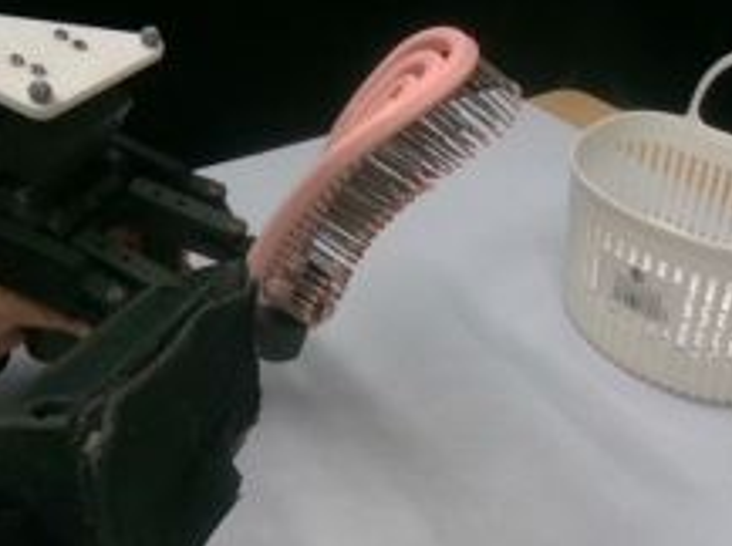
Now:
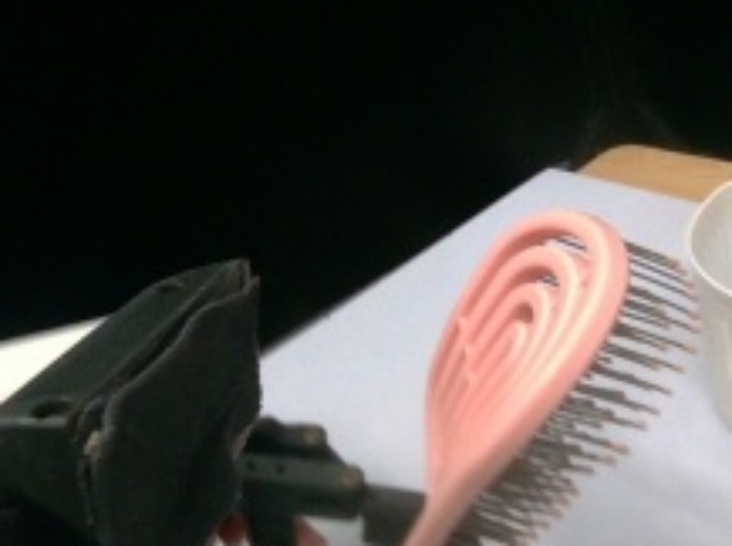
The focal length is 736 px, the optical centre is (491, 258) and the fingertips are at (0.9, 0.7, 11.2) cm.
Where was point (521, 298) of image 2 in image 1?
[400, 83]
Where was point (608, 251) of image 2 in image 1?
[459, 46]
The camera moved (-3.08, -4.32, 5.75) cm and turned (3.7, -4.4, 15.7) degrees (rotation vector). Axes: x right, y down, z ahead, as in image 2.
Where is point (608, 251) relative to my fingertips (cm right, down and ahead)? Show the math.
Match in image 1: (459, 46)
Lens distortion: small
Corrected for the turn = (459, 46) rotated by (-3.7, 4.4, -15.7) degrees = (466, 105)
Shift in y = 105 - 251 = -146 px
Pixels from centre = 105 - 258 = -153 px
Depth = (focal length * move down - pixels from centre * move ahead) / shift = (736 * (-4.32) - (-153) * 5.75) / (-146) = (-3179.52 - (-879.75)) / (-146) = -2299.77 / (-146) = 15.8 cm
Right of the camera = (x - centre x) * depth / focal length = (608 - 491) * 15.8 / 736 = 2.5 cm
Down from the camera = (y - centre y) * depth / focal length = (251 - 258) * 15.8 / 736 = -0.2 cm
Offset = (right, down, depth) - fingertips = (2.5, -0.2, 15.8) - (0.9, 0.7, 11.2) = (1.6, -0.9, 4.6) cm
Would closing now pinch that exact spot? no
